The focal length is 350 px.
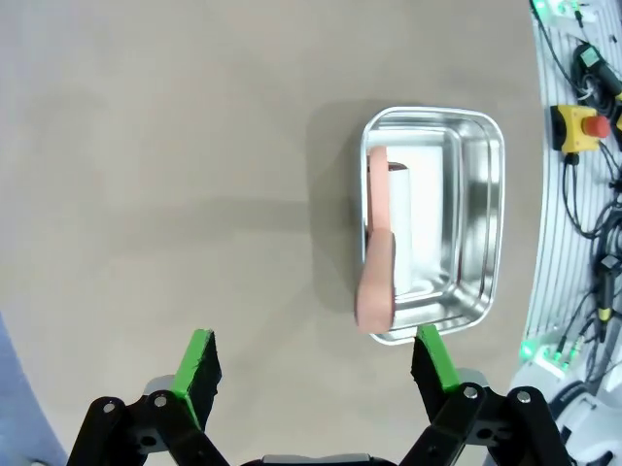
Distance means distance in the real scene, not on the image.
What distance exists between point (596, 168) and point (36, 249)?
0.88 m

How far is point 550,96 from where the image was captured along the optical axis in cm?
47.7

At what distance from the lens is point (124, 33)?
226 mm

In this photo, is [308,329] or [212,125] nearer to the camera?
[212,125]

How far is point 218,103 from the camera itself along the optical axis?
0.845ft

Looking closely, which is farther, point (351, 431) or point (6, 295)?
point (351, 431)

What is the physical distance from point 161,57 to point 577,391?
0.78 metres

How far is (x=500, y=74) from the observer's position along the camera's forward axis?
0.30 m

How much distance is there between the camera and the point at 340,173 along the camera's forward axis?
290 mm

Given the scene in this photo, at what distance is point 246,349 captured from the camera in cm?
31.1

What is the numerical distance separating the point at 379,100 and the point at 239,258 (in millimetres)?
179

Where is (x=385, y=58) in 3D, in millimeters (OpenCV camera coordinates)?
(65, -155, 273)

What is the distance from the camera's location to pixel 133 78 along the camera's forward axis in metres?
0.24

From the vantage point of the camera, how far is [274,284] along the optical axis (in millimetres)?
302

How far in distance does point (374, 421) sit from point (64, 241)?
0.37m

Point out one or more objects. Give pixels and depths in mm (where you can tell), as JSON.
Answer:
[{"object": "table", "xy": [147, 146], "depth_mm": 254}, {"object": "pan", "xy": [476, 215], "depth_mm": 295}, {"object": "handle", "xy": [378, 263]}]

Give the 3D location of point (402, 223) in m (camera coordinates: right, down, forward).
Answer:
(0.070, -0.011, 0.262)

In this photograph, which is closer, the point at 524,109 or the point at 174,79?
the point at 174,79
